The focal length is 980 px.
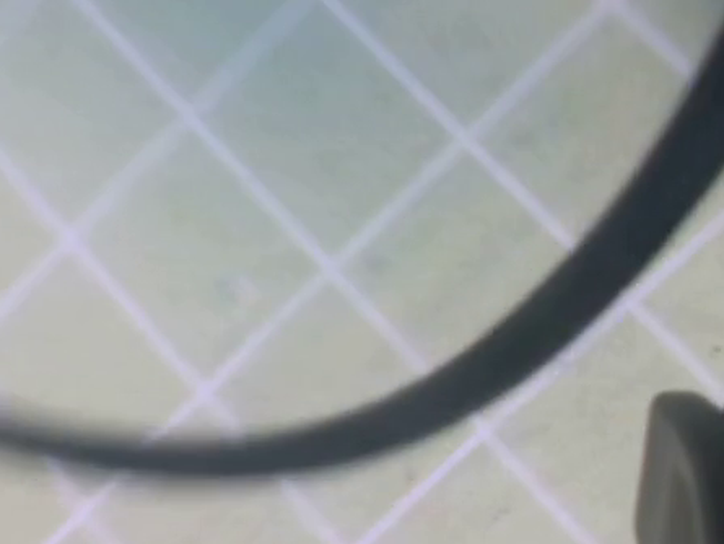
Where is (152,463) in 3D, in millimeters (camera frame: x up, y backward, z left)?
(-43, -222, 48)

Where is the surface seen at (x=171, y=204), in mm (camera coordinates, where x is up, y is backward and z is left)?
(15, -223, 43)

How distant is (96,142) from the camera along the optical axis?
0.747ft

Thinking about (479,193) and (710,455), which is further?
(479,193)

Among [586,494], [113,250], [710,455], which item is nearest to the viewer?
[710,455]

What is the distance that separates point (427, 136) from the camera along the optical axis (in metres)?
0.212

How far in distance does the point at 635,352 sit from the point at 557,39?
0.218 ft

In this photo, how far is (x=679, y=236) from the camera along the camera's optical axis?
20.0cm

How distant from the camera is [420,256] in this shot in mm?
211

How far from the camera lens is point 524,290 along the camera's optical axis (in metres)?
0.206

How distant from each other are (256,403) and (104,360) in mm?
37

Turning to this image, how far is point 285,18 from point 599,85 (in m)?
0.070

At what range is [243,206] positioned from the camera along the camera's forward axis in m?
0.220

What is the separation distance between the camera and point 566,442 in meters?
0.203

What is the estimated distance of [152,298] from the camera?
8.79 inches

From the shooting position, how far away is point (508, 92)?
20.9cm

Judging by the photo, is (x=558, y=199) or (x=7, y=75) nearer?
(x=558, y=199)

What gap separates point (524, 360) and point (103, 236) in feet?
0.326

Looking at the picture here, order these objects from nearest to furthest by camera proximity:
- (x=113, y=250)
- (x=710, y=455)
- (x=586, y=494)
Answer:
(x=710, y=455) < (x=586, y=494) < (x=113, y=250)

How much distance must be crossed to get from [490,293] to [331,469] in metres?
0.051

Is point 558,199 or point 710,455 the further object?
point 558,199

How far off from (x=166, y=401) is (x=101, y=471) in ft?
0.075

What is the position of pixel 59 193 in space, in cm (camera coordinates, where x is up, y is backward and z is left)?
(1.8, -22.9, 7.0)
